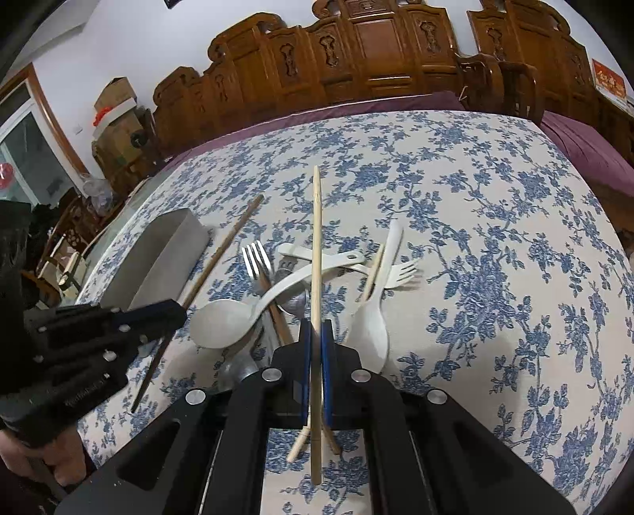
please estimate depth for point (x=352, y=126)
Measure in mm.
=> I'd estimate 439 millimetres.
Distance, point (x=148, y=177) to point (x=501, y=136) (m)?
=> Roughly 1.943 metres in a straight line.
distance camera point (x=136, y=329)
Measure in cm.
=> Roughly 11.0 centimetres from the viewpoint.
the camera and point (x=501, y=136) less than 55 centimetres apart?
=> Yes
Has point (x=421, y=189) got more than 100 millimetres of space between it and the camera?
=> Yes
